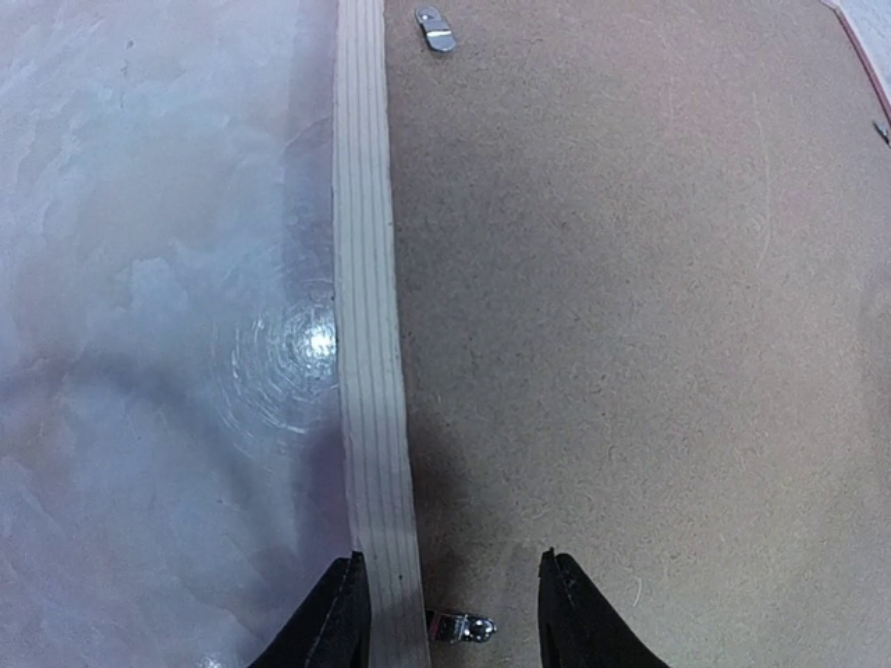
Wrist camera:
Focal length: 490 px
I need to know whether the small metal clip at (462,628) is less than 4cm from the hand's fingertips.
yep
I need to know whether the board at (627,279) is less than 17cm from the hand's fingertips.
yep
